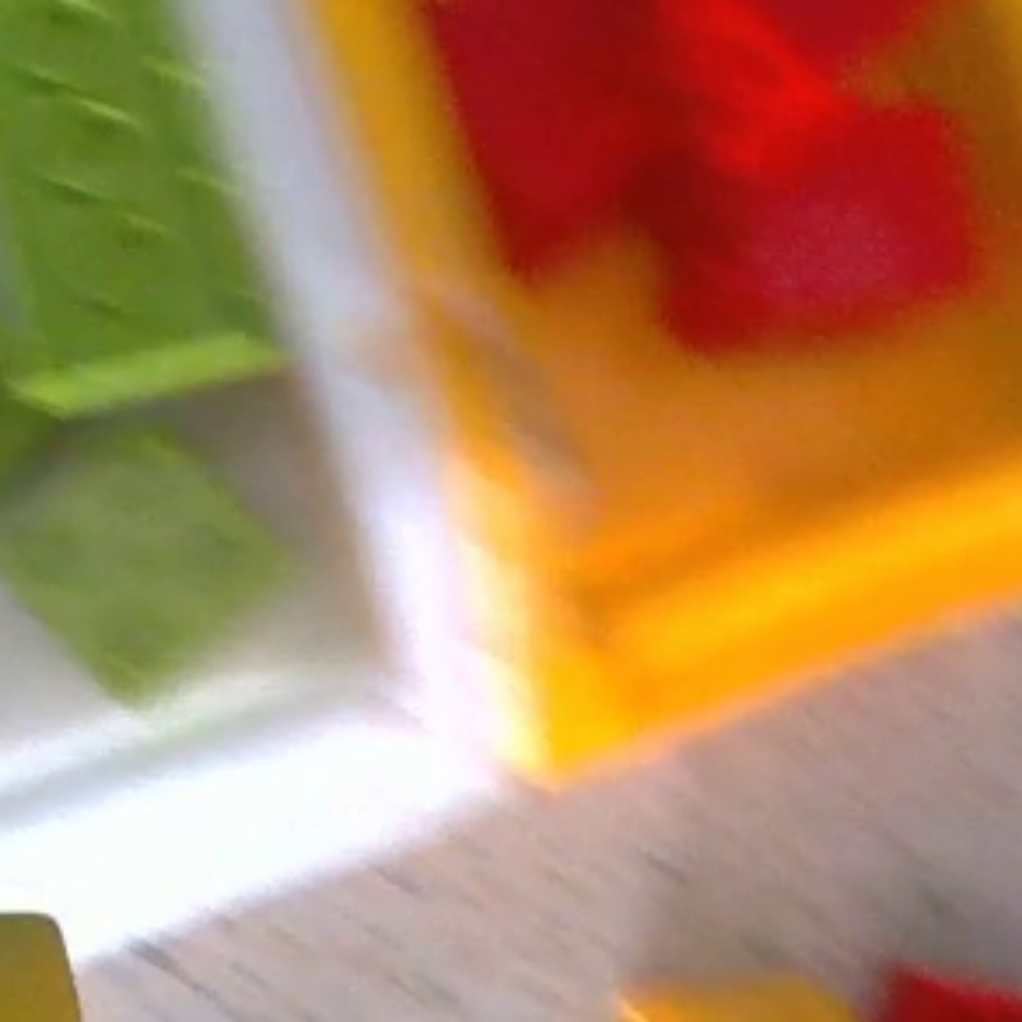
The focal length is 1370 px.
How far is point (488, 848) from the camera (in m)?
0.220
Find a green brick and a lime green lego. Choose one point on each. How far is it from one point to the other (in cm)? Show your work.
Green brick: at (127, 551), depth ≈ 19.5 cm
Lime green lego: at (68, 89), depth ≈ 17.7 cm
Difference across the image ≈ 6.1 cm
Depth difference = 19.5 - 17.7 = 1.8 cm
Distance = √(difference across the image² + depth difference²) = √(6.1² + 1.8²) = 6.4 cm
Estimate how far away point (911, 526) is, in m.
0.192
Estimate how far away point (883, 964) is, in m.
0.227
